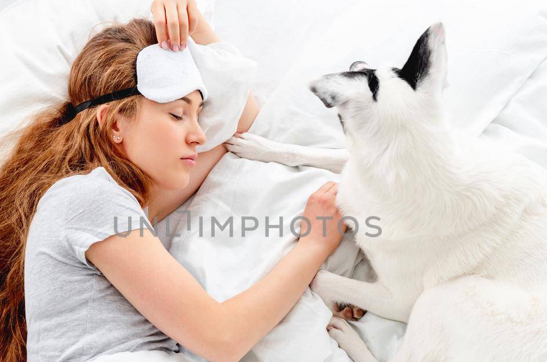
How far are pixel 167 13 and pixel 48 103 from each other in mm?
373

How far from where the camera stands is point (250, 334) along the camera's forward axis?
121 centimetres

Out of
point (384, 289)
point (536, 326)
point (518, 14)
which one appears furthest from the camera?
point (518, 14)

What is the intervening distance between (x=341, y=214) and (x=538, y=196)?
39 centimetres

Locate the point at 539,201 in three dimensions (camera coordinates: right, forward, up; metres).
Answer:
(0.52, 1.23, -0.04)

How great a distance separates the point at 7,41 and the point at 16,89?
0.50 ft

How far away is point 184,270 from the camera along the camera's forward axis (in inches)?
48.4

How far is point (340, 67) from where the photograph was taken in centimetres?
155

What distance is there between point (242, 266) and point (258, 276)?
5 cm

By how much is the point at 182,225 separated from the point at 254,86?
0.47 meters

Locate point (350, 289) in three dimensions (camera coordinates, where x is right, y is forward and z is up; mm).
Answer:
(168, 1329, -237)

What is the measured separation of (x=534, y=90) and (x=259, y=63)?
2.34ft

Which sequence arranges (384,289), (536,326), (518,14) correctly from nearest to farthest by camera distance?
(536,326), (384,289), (518,14)

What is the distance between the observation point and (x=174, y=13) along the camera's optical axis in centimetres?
144

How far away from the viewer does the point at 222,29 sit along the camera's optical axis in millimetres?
1795

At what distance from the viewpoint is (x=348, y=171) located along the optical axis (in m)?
1.31

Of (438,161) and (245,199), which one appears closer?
(438,161)

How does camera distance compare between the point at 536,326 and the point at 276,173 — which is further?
the point at 276,173

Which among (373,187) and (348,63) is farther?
(348,63)

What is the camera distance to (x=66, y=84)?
60.8 inches

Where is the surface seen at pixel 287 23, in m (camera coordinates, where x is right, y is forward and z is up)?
(0.04, 1.79, 0.45)

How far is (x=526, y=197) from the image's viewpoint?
4.01 ft

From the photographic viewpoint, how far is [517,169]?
4.11ft
